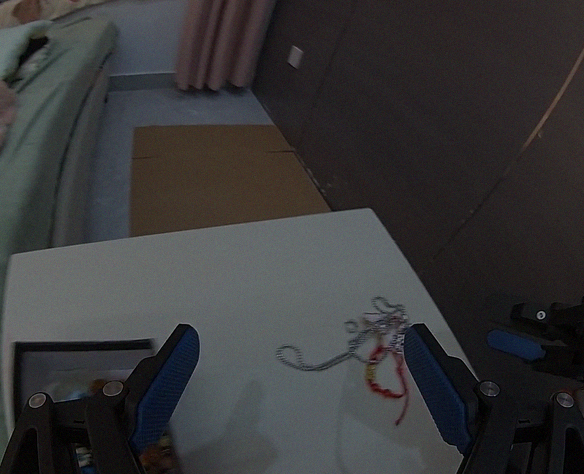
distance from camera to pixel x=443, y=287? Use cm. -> 65.9 centimeters
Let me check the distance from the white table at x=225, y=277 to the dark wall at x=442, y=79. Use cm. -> 66.3 centimeters
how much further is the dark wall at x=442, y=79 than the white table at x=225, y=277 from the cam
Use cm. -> 30.8 centimeters
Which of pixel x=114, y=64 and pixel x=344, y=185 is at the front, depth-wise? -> pixel x=344, y=185
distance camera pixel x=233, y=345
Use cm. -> 22.3 centimeters
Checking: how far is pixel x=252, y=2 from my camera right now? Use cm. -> 109.2 centimeters
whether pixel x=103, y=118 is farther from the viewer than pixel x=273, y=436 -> yep
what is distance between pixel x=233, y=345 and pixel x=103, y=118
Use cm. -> 133.7 centimeters
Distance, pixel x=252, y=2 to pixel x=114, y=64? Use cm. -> 76.2 centimeters
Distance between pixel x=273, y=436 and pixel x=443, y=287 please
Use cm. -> 61.5 centimeters
